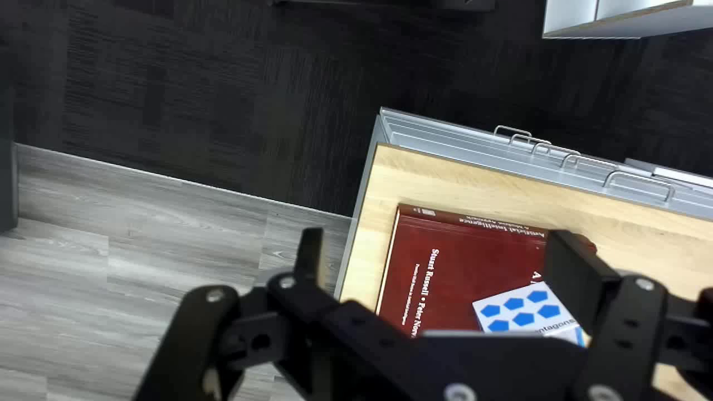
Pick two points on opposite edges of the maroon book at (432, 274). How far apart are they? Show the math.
Real span ≈ 16.1 cm
Edge pixels: (386, 266), (514, 288)
Apparent span = √((514 − 386)² + (288 − 266)²) = 130 px
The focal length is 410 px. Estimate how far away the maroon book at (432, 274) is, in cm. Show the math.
Distance from the camera = focal length × real span / apparent span = 410 × 16.1 / 130 = 50.8 cm
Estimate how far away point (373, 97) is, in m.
1.320
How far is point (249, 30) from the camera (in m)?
1.264
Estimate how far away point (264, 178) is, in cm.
140.7
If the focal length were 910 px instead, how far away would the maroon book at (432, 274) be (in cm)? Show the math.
Distance from the camera = focal length × real span / apparent span = 910 × 16.1 / 130 = 112.7 cm
